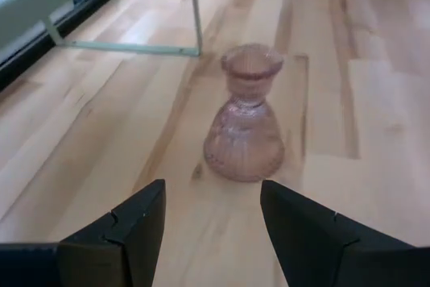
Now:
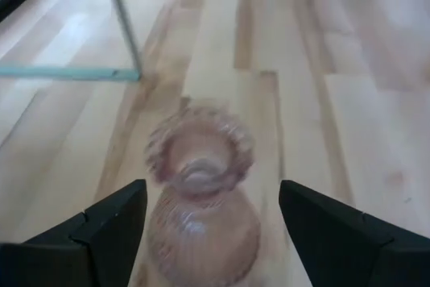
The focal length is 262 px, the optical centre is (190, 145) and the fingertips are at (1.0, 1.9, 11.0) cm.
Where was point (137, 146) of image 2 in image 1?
[195, 98]
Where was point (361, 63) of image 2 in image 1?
[381, 52]
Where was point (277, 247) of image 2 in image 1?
[295, 163]
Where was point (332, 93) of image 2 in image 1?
[354, 73]
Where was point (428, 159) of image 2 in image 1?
[426, 118]
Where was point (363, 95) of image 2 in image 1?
[379, 75]
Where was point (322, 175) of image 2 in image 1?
[335, 122]
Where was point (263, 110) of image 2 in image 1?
[294, 82]
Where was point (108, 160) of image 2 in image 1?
[173, 106]
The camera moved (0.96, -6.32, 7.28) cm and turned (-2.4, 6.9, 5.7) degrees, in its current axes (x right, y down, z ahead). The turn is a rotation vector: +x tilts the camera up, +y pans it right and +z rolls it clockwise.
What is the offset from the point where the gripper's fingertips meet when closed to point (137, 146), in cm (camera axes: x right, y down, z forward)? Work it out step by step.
Same point in image 1: (195, 98)
Lens distortion: small
With the camera's turn undone = (195, 98) rotated by (2.4, -6.9, -5.7) degrees = (158, 88)
Disparity in y = 88 - 146 = -58 px
Pixels from centre = 88 - 145 = -57 px
Depth = (focal length * move down - pixels from centre * move ahead) / disparity = (262 * (-6.32) - (-57) * 7.28) / (-58) = (-1655.84 - (-414.96)) / (-58) = -1240.88 / (-58) = 21.4 cm
Right of the camera = (x - centre x) * depth / focal length = (137 - 190) * 21.4 / 262 = -4.3 cm
Down from the camera = (y - centre y) * depth / focal length = (146 - 145) * 21.4 / 262 = 0.1 cm
Offset = (right, down, depth) - fingertips = (-4.3, 0.1, 21.4) - (1.0, 1.9, 11.0) = (-5.3, -1.8, 10.4) cm
Is that point where the fingertips would close? no
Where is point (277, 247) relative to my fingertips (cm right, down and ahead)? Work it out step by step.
Same point in image 1: (295, 163)
Lens distortion: small
With the camera's turn undone = (295, 163) rotated by (2.4, -6.9, -5.7) degrees = (261, 143)
Disparity in y = 143 - 247 = -104 px
Pixels from centre = 143 - 145 = -2 px
Depth = (focal length * move down - pixels from centre * move ahead) / disparity = (262 * (-6.32) - (-2) * 7.28) / (-104) = (-1655.84 - (-14.56)) / (-104) = -1641.28 / (-104) = 15.8 cm
Right of the camera = (x - centre x) * depth / focal length = (277 - 190) * 15.8 / 262 = 5.2 cm
Down from the camera = (y - centre y) * depth / focal length = (247 - 145) * 15.8 / 262 = 6.2 cm
Offset = (right, down, depth) - fingertips = (5.2, 6.2, 15.8) - (1.0, 1.9, 11.0) = (4.2, 4.3, 4.8) cm
Is that point where the fingertips would close? no
